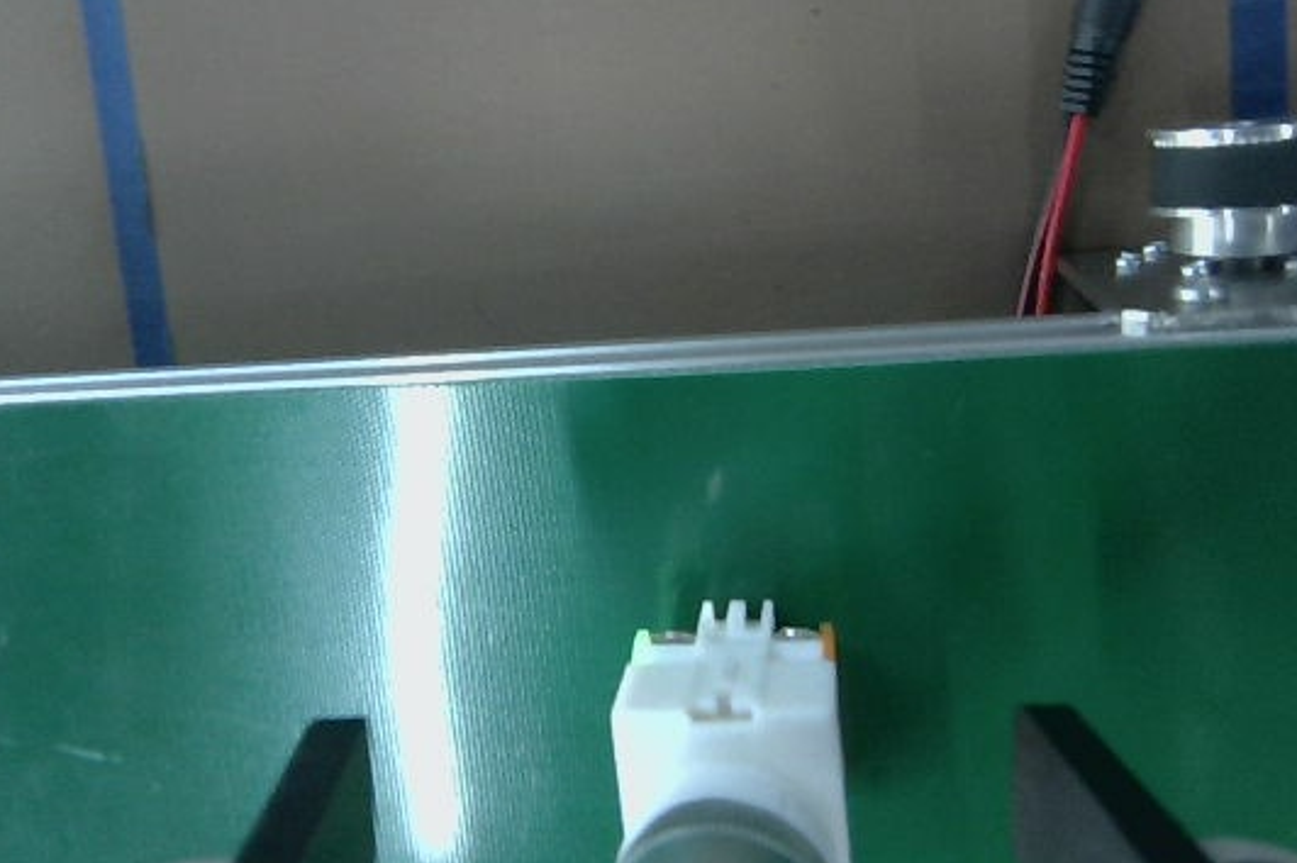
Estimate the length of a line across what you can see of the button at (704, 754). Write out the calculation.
Real span ≈ 3.2 cm
Endpoints: (615, 754), (842, 754)
Span in pixels = 842 - 615 = 227 px
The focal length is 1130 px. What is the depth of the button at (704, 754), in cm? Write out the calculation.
Depth = focal length × real span / span in pixels = 1130 × 3.2 / 227 = 15.9 cm
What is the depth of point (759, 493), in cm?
17.6
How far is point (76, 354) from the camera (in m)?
0.274
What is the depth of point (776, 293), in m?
0.240
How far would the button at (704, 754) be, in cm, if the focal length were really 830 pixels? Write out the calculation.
Depth = focal length × real span / span in pixels = 830 × 3.2 / 227 = 11.7 cm
